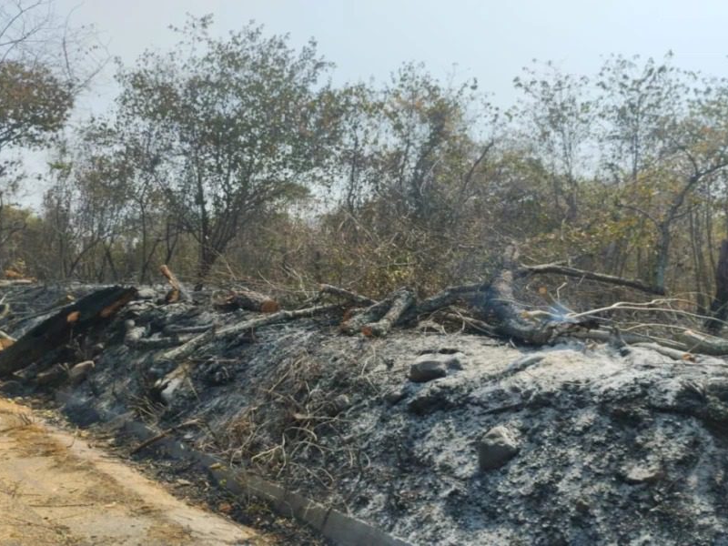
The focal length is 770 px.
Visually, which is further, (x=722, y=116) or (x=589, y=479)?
(x=722, y=116)

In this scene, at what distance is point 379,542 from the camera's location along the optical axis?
13.5 feet

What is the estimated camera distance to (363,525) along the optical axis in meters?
4.27

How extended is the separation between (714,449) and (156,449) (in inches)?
176

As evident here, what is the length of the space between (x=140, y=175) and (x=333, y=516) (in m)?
16.3

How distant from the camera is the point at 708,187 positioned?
13.1 meters

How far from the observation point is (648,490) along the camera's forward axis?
3574 mm

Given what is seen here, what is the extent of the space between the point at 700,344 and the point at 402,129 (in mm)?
12593

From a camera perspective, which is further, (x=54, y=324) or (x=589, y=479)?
(x=54, y=324)

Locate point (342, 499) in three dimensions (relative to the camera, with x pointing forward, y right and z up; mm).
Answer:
(4581, -127, -1346)

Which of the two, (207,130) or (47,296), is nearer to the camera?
(47,296)

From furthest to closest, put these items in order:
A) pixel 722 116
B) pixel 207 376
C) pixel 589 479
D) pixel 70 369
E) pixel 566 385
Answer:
pixel 722 116
pixel 70 369
pixel 207 376
pixel 566 385
pixel 589 479

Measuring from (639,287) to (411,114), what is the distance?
9.90 metres

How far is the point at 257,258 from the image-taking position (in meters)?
12.2

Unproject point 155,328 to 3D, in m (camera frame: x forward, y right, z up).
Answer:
(9.51, -2.57, -0.69)

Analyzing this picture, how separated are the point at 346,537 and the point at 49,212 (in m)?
21.0

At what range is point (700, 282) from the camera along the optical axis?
14.0m

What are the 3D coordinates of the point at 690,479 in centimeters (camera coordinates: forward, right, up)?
(353, 151, -95)

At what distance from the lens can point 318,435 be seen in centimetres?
536

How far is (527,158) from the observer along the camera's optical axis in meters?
17.6

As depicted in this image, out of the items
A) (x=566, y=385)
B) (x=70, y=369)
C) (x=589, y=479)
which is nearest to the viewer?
(x=589, y=479)

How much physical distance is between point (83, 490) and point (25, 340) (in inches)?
204

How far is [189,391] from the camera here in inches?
280
